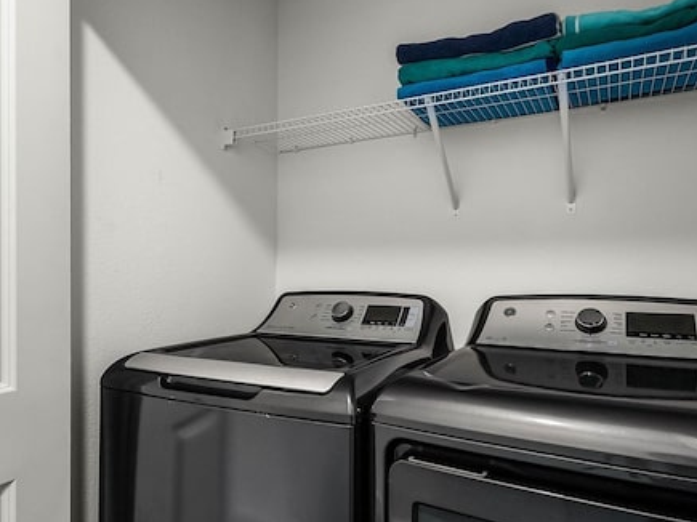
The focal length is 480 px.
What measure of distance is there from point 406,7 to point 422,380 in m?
1.35

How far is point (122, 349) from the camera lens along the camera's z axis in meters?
1.31

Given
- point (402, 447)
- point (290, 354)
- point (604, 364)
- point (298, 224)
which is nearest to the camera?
point (402, 447)

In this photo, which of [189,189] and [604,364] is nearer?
[604,364]

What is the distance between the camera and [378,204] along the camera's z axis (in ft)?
5.59

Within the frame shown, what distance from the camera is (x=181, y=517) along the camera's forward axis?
105cm

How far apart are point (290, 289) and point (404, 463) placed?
1.11 meters

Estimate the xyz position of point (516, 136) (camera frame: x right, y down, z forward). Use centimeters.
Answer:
(53, -38, 148)

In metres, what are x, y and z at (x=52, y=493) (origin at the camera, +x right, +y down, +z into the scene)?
(-0.63, 0.50, 1.03)

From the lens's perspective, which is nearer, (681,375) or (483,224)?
(681,375)

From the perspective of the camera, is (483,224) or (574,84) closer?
(574,84)

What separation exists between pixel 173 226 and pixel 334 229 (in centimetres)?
57

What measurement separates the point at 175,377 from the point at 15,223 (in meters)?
0.45

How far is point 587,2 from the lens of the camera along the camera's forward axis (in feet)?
4.56

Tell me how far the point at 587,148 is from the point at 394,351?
2.67 feet

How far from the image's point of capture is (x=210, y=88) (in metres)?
1.60

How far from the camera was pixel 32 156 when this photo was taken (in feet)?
3.31

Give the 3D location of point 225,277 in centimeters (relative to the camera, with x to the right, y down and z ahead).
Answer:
(-41, 6, 164)

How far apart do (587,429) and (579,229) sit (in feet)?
2.68

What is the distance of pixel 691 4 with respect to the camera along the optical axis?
3.43 ft

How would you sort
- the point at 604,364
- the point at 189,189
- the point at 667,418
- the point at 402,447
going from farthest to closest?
the point at 189,189, the point at 604,364, the point at 402,447, the point at 667,418

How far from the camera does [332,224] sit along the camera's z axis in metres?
1.79

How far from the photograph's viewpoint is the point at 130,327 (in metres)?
1.33
